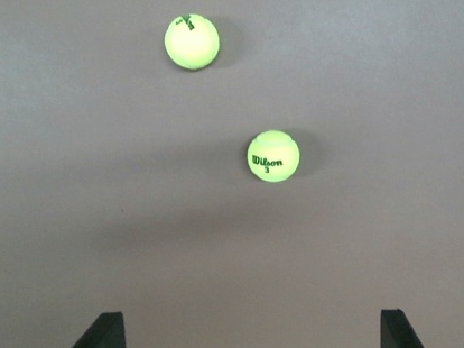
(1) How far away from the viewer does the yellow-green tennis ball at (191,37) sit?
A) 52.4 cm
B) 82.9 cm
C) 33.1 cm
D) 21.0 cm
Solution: A) 52.4 cm
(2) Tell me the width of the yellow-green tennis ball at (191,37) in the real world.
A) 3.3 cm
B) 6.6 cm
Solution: B) 6.6 cm
